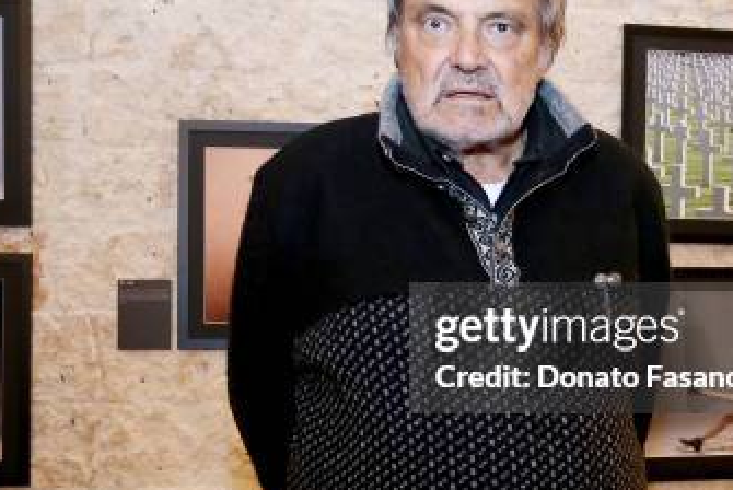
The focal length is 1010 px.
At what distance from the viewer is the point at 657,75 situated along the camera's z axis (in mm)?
2292

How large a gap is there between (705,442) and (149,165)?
1384 mm

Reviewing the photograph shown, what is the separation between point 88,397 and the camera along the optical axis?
2.08 metres

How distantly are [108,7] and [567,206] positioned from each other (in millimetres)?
1077

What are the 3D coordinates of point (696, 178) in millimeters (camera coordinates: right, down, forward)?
(735, -151, 2323)

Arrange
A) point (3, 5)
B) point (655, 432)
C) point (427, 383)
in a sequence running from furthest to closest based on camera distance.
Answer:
point (655, 432) > point (3, 5) > point (427, 383)

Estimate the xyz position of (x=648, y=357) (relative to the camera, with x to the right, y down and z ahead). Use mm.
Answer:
(499, 199, 1858)

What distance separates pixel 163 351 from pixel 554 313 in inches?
37.7

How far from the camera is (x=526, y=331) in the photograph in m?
1.44

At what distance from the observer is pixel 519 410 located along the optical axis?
4.57 ft

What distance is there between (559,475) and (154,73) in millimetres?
1184

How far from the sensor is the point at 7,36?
1989 mm

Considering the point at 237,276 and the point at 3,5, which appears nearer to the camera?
the point at 237,276

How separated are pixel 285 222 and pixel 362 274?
0.51ft

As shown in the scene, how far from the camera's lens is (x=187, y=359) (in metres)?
2.12

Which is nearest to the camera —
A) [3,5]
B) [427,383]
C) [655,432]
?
[427,383]

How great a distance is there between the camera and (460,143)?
1.48m

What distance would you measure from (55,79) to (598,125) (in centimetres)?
118

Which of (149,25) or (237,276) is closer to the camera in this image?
(237,276)

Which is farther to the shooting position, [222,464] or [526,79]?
[222,464]

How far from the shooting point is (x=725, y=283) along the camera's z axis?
236cm

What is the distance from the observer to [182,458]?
2118 millimetres

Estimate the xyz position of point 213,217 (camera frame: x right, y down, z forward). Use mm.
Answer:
(-320, -57, 2098)
